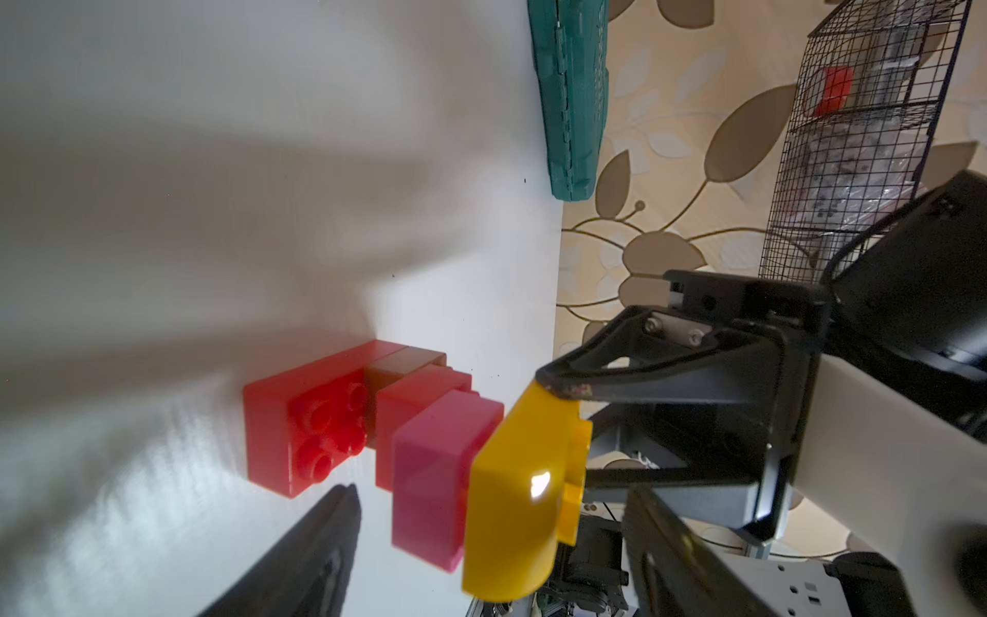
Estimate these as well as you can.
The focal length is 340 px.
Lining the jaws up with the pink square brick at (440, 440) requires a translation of 1.4cm to the left and 1.8cm up.
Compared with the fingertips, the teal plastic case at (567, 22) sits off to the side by 6.7cm to the right.
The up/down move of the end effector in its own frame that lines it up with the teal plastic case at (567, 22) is 16.2cm up.
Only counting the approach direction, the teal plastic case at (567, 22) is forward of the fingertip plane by 31.6cm.
